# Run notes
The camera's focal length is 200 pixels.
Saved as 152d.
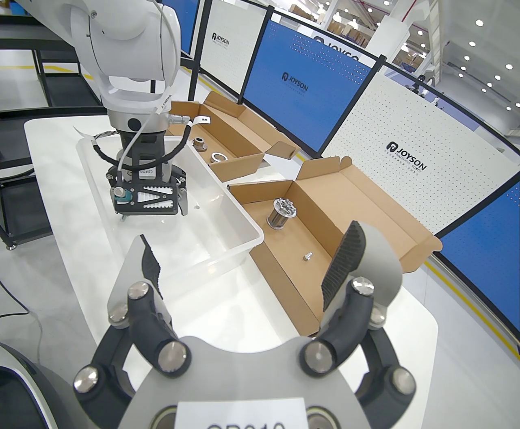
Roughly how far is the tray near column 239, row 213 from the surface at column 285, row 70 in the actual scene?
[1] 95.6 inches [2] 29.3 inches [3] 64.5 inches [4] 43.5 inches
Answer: 1
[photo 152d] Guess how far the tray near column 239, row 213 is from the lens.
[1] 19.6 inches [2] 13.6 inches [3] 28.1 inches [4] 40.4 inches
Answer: 2
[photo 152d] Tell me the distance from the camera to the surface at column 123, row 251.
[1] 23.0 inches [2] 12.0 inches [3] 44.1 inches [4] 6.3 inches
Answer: 2
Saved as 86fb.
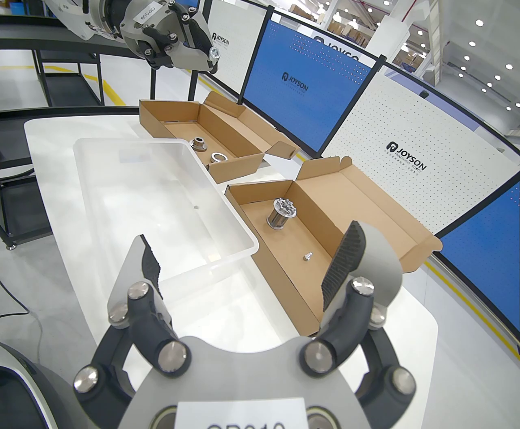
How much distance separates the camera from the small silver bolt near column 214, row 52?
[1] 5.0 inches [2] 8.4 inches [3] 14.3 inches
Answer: 2
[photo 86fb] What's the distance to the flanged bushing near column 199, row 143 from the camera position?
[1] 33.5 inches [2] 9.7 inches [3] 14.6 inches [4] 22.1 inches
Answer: 4
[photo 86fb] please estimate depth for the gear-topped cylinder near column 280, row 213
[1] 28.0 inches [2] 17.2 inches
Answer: 2
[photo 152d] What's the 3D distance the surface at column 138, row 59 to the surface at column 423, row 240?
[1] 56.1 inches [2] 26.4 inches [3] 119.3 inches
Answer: 2
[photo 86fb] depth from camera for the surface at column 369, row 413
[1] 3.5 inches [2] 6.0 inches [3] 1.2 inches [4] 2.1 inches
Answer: 4
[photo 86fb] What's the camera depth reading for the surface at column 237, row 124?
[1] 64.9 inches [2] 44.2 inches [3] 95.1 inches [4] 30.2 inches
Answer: 4
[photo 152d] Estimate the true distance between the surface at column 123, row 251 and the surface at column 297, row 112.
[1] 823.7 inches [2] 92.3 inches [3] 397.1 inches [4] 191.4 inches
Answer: 2
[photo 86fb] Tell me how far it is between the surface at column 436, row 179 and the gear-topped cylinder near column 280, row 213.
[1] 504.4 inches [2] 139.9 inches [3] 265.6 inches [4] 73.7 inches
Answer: 4
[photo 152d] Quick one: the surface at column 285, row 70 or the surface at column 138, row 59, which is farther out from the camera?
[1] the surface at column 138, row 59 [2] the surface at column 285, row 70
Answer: 2
